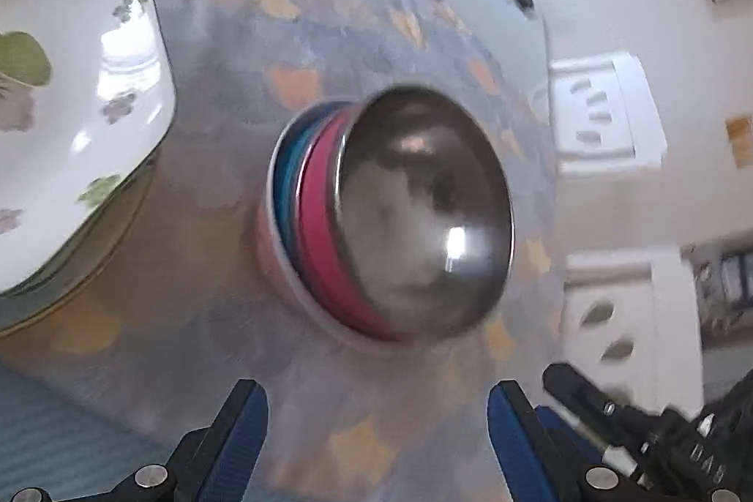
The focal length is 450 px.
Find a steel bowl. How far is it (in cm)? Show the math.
Pixel: (421, 208)
Opposite edges: (391, 88), (453, 337)
Size in the image = √((453 - 391)² + (337 - 88)²) = 257 px
Actual size ≈ 11.3 cm
Depth = focal length · actual size / size in the image = 450 · 11.3 / 257 = 19.8 cm
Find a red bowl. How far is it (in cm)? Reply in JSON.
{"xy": [323, 271], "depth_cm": 17.4}
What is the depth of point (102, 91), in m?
0.16
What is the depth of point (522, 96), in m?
0.59
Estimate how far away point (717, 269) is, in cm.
324.9
